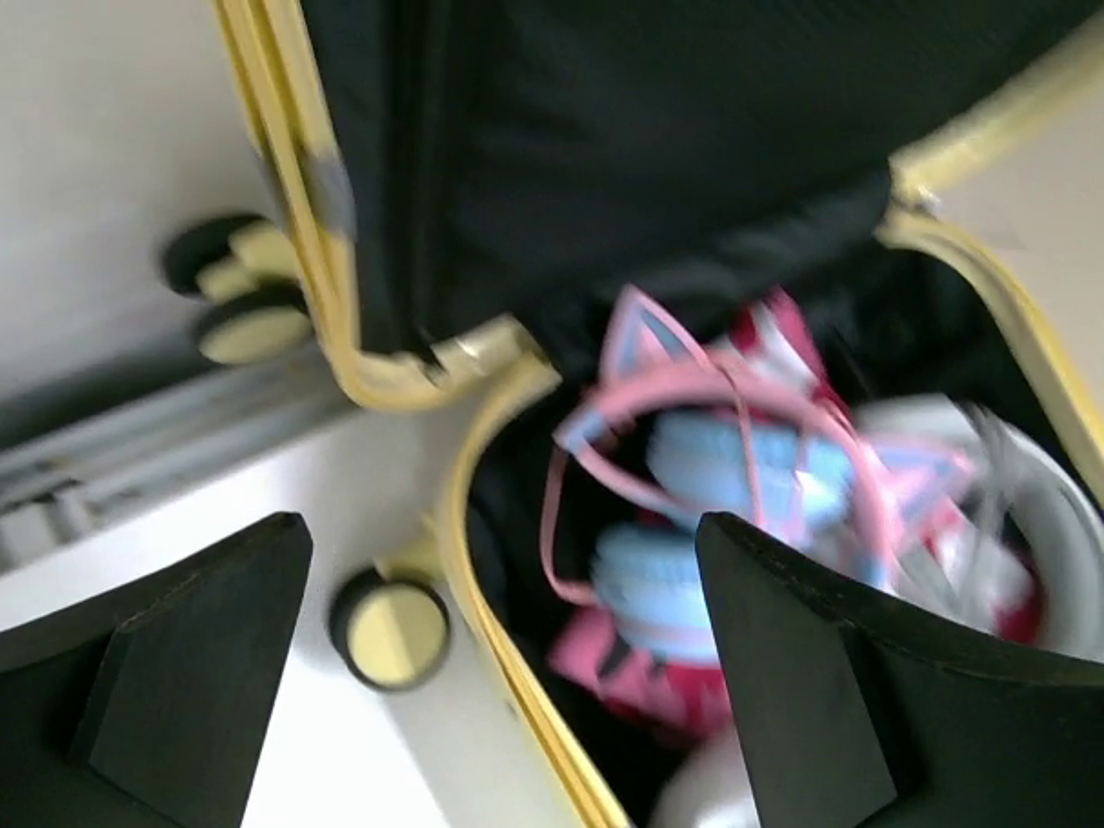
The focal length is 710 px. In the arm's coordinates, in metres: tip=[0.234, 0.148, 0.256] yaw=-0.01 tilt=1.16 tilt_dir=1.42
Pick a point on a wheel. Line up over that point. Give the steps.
Wheel: pixel (390, 628)
Where the gripper would land: (384, 584)
Gap right in the image ≈ 0.003 m
Gap up in the image ≈ -0.021 m
Image right, in the arm's axes = (cos(yaw), sin(yaw)) = (cos(-0.01), sin(-0.01)) = (1.000, -0.010)
Image up, in the arm's axes = (-sin(yaw), cos(yaw)) = (0.010, 1.000)
Move = gap right × image right + gap up × image up = 0.003 × (1.000, -0.010) + (-0.021) × (0.010, 1.000) = (0.003, -0.021) m
Goal = tip + move = (0.234, 0.148) + (0.003, -0.021) = (0.237, 0.127) m
Distance to move = √(0.003² + (-0.021)²) = 0.021 m
Lined up to begin with (within 0.02 m)? 0.021 ≥ 0.02, so no
